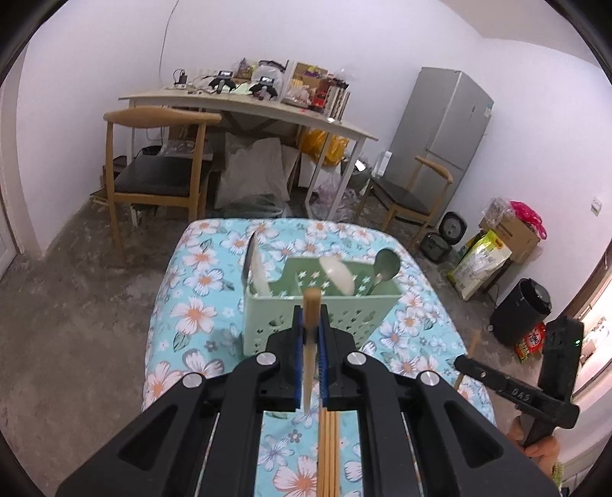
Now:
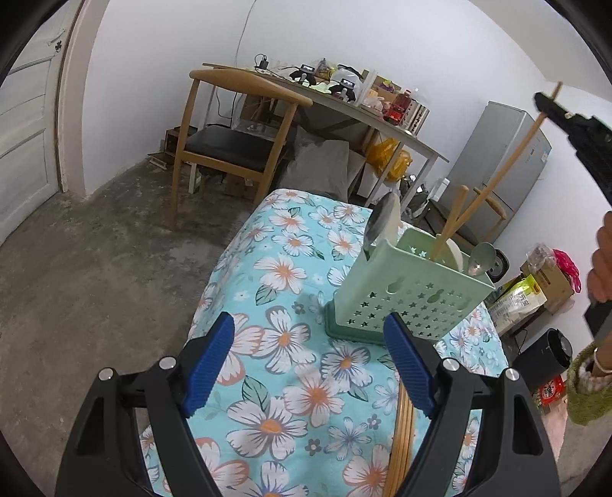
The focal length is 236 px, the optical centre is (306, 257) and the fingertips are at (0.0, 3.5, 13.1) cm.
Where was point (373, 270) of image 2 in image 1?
[248, 315]
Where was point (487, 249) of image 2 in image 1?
[384, 255]
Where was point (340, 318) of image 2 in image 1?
[246, 349]
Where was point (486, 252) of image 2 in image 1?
[384, 259]
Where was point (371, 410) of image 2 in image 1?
[291, 425]
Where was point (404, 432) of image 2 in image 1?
[328, 444]
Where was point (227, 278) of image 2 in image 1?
[156, 325]
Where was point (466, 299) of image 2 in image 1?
[368, 313]
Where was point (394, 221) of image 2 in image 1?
[258, 265]
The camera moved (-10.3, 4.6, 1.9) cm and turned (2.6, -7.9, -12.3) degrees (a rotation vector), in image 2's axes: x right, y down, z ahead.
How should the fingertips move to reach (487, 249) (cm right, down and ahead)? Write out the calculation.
Same point in image 1: (384, 255)
Lens distortion: too large to triangulate
Estimated depth ~ 24.4 cm
Right of the camera ~ 24.0 cm
Down from the camera ~ -1.2 cm
Offset = (right, down, depth) - fingertips = (24.0, -1.2, 24.4) - (0.0, 3.5, 13.1) = (24.0, -4.7, 11.3) cm
Would the fingertips close on that exact spot? no
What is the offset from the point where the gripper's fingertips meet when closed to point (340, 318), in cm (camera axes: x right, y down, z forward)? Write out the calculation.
Same point in image 1: (246, 349)
Lens distortion: too large to triangulate
Estimated depth ~ 26.1 cm
Right of the camera ~ 4.0 cm
Down from the camera ~ 6.9 cm
Offset = (right, down, depth) - fingertips = (4.0, 6.9, 26.1) - (0.0, 3.5, 13.1) = (4.0, 3.4, 13.0) cm
Would the fingertips close on that exact spot? no
